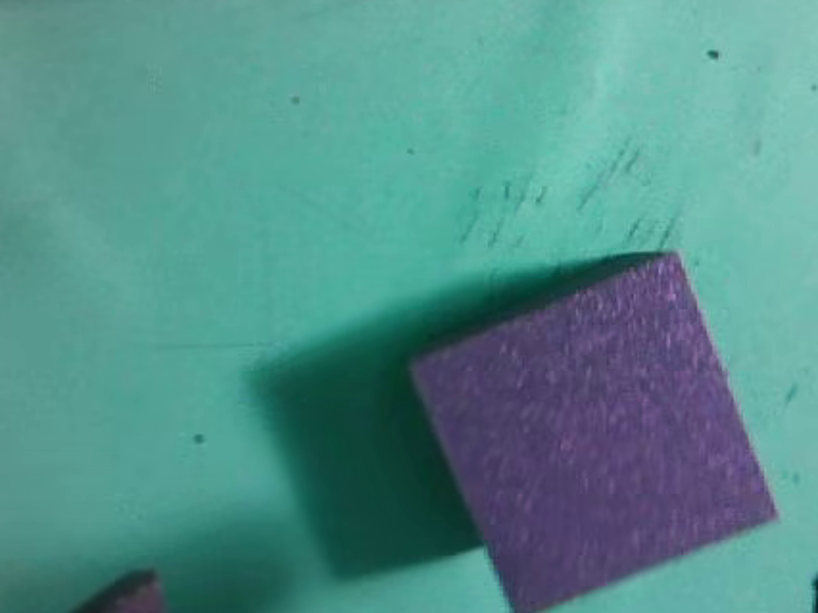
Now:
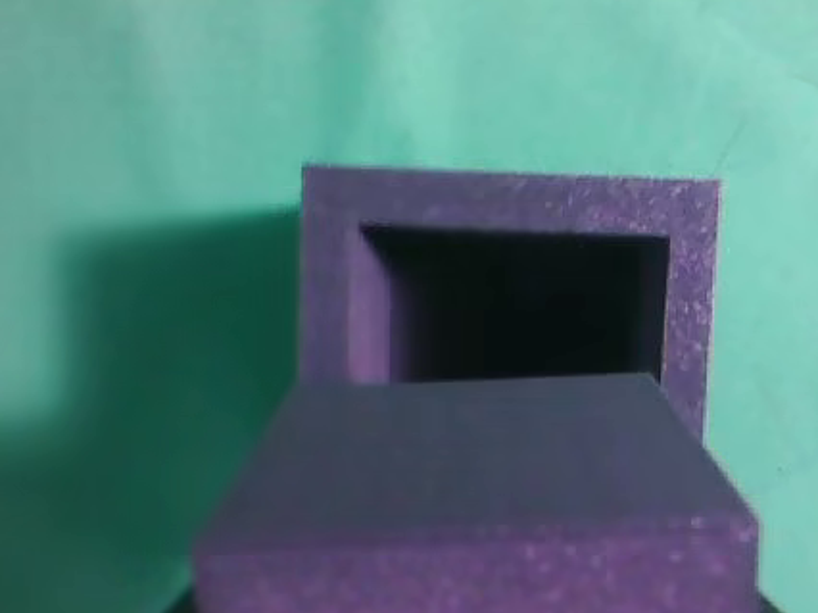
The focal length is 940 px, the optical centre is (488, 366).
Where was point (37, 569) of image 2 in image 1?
out of view
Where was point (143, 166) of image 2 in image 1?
out of view
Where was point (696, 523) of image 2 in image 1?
moved
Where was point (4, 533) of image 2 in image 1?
out of view
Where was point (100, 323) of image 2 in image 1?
out of view
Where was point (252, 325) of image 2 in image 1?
out of view
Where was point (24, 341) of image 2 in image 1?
out of view
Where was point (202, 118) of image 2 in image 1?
out of view
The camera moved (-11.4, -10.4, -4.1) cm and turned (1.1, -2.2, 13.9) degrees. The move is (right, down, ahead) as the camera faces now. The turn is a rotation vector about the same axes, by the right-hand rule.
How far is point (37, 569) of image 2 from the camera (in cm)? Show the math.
Match in image 1: out of view, so can't triangulate
Depth ~ 27.6 cm
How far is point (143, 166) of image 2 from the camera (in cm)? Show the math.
Match in image 1: out of view, so can't triangulate
Depth ~ 26.6 cm
